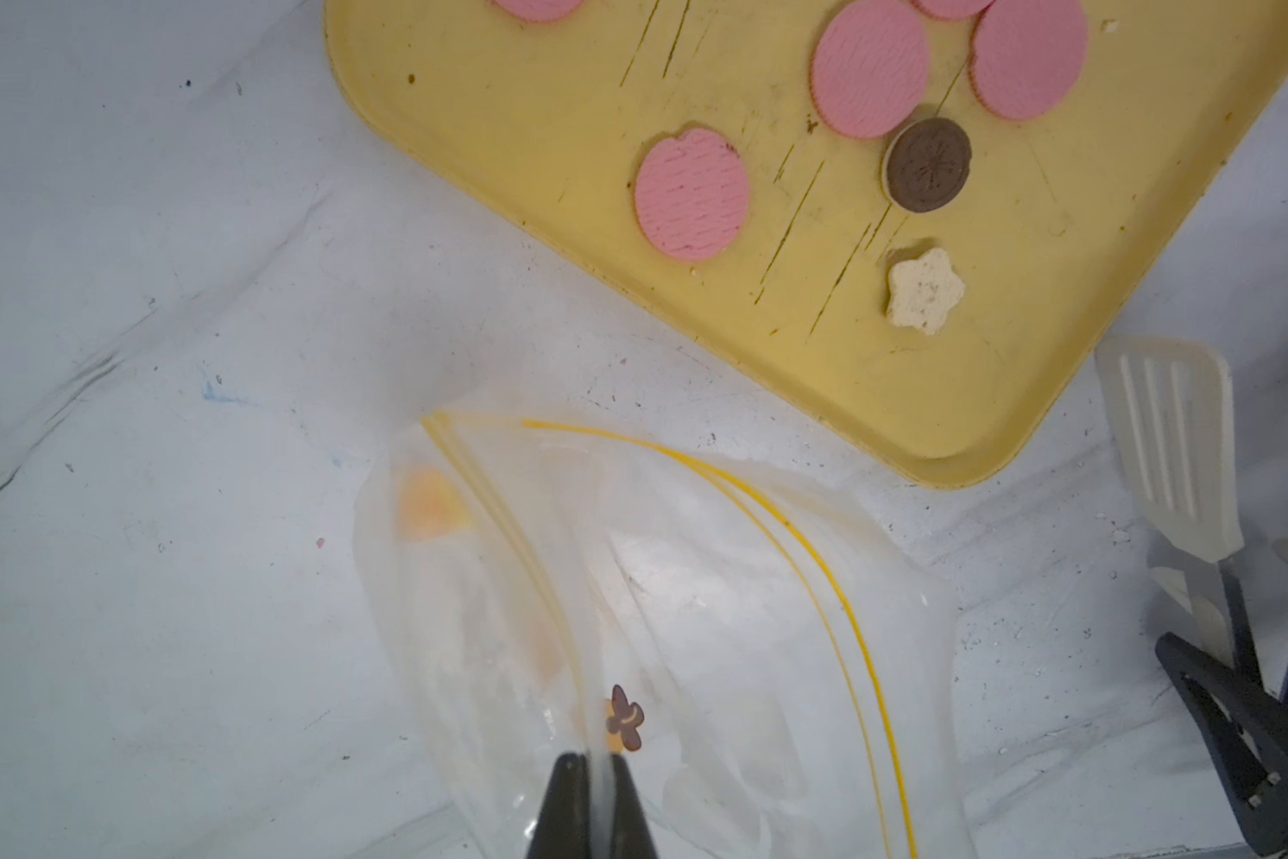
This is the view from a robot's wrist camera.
What distance is there between the dark brown cookie located at <928, 155> and the yellow tray located at <531, 109>? In cm, please. No need to be exact.
About 15 centimeters.
narrower than 1 centimeter, the dark brown cookie located at <928, 155>?
No.
Can you tell how far the dark brown cookie located at <928, 155> is from the camera? In cm, please. No need to be exact.
About 21 centimeters.
To grasp the pale flower cookie located at <928, 288>, what opening width is needed? In cm, please. No need to be exact.
About 3 centimeters.
From where this photo was taken, how far away is the pale flower cookie located at <928, 288>? In cm, please. No need to be exact.
About 23 centimeters.
